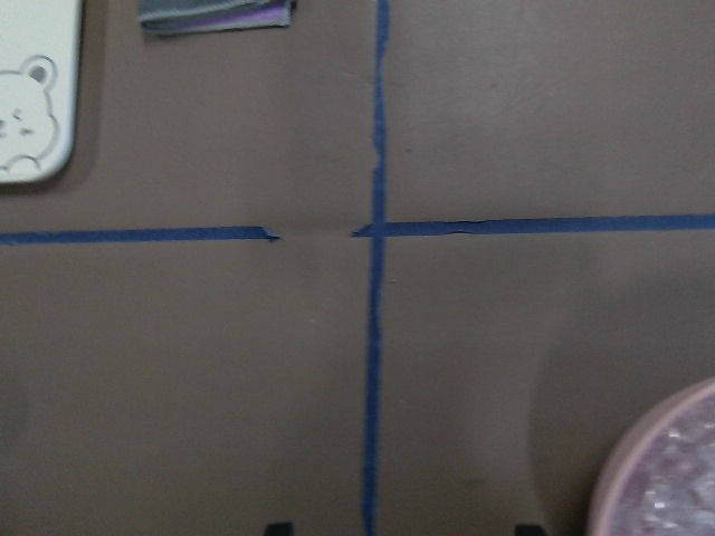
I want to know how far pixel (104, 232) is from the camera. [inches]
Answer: 15.9 inches
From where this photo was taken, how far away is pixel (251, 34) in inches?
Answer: 15.8 inches
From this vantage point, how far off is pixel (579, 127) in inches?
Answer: 14.0 inches
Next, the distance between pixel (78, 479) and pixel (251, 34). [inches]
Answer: 14.3 inches
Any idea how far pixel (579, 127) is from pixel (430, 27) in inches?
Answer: 5.1 inches
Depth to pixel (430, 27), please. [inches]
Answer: 14.9 inches
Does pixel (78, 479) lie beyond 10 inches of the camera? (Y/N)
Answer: Y
